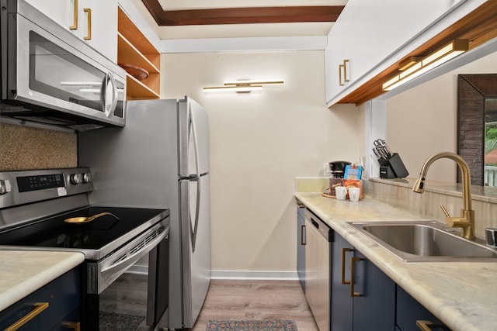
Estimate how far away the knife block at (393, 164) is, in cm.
231.8
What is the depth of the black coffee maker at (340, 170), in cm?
274.0
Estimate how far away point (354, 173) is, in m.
2.535
